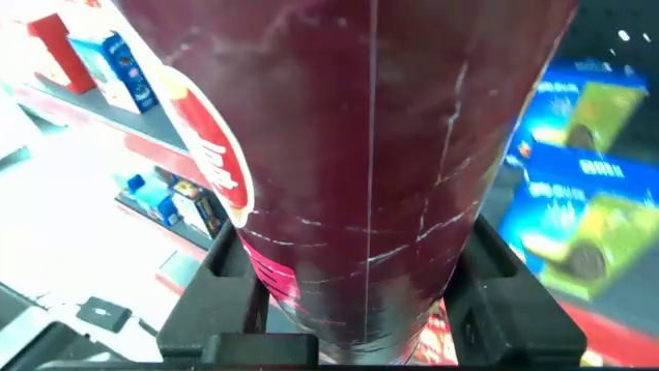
the surface at (317, 252)/the surface at (618, 277) closer to camera: The surface at (317, 252)
the surface at (618, 277) to the held chip can at pixel (360, 134) dist: 42.1 cm
closer: the held chip can at pixel (360, 134) or the surface at (368, 295): The held chip can at pixel (360, 134)
estimated depth of the surface at (335, 231): 6.0 cm
true distance the surface at (613, 121) to the surface at (317, 252): 43.1 cm
closer to viewer the surface at (387, 311) vs the surface at (508, 232): The surface at (387, 311)
the surface at (613, 121) camera range: 35.9 cm
